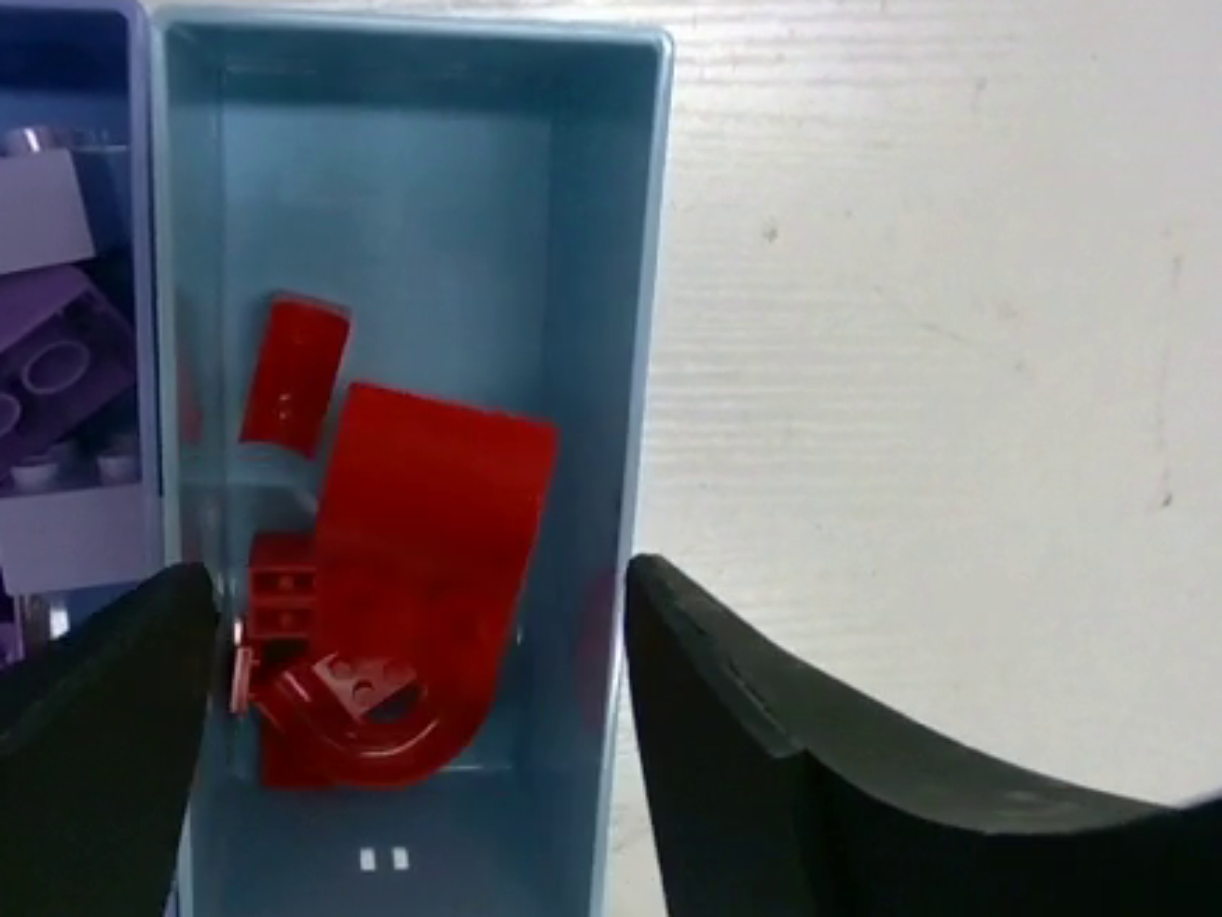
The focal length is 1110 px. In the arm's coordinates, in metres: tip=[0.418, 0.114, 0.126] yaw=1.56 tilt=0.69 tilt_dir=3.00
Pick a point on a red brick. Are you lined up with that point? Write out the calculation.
Red brick: pixel (423, 532)
Going straight down, the gripper lands at: (393, 479)
Offset right in the picture ≈ 0.006 m
Offset up in the picture ≈ -0.012 m
Picture right, in the arm's axes = (cos(yaw), sin(yaw)) = (cos(1.56), sin(1.56)) = (0.011, 1.000)
Picture up, in the arm's axes = (-sin(yaw), cos(yaw)) = (-1.000, 0.011)
Move = offset right × picture right + offset up × picture up = 0.006 × (0.011, 1.000) + (-0.012) × (-1.000, 0.011) = (0.012, 0.006) m
Goal = tip + move = (0.418, 0.114) + (0.012, 0.006) = (0.430, 0.120) m
Length of the move = √(0.012² + 0.006²) = 0.013 m
Lined up (within 0.02 m)? 0.013 < 0.02, so yes
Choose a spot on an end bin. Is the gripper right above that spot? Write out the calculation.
End bin: pixel (521, 183)
Going straight down, the gripper lands at: (393, 479)
Offset right in the picture ≈ 0.029 m
Offset up in the picture ≈ 0.056 m
Picture right, in the arm's axes = (cos(yaw), sin(yaw)) = (cos(1.56), sin(1.56)) = (0.011, 1.000)
Picture up, in the arm's axes = (-sin(yaw), cos(yaw)) = (-1.000, 0.011)
Move = offset right × picture right + offset up × picture up = 0.029 × (0.011, 1.000) + 0.056 × (-1.000, 0.011) = (-0.056, 0.030) m
Goal = tip + move = (0.418, 0.114) + (-0.056, 0.030) = (0.362, 0.144) m
Length of the move = √((-0.056)² + 0.030²) = 0.064 m
Lined up (within 0.02 m)? 0.064 ≥ 0.02, so no
